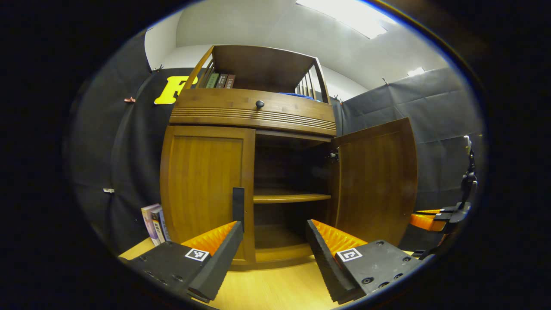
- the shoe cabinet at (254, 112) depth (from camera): 40 cm
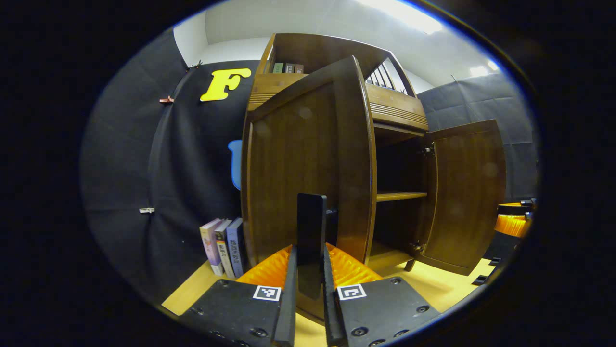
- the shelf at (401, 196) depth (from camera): 37 cm
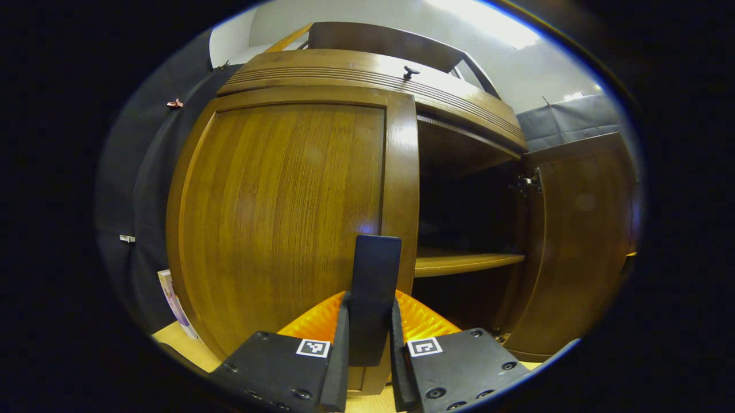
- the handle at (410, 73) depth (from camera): 20 cm
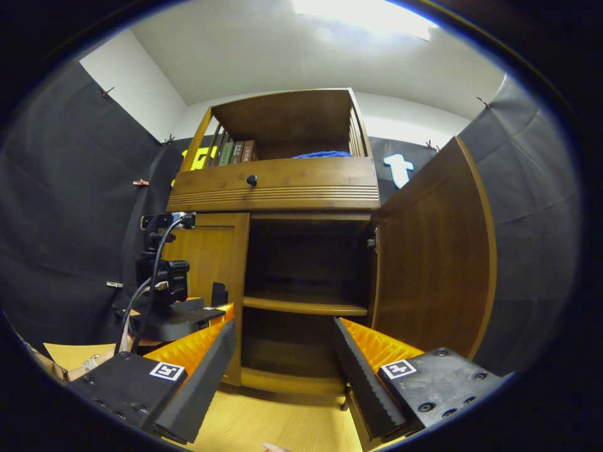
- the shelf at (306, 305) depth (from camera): 42 cm
